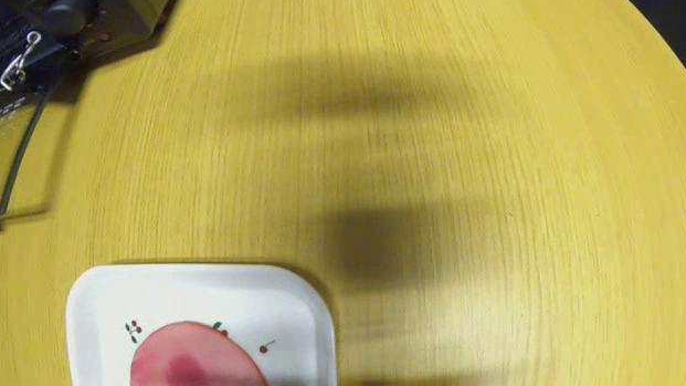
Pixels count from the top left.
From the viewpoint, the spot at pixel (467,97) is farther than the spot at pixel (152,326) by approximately 37 millimetres.
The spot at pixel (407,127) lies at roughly 190 millimetres from the camera.
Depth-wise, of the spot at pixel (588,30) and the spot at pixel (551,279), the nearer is the spot at pixel (551,279).
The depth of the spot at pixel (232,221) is 176 millimetres.
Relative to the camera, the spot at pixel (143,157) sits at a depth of 197 millimetres.
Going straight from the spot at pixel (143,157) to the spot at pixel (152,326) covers 117 millimetres.
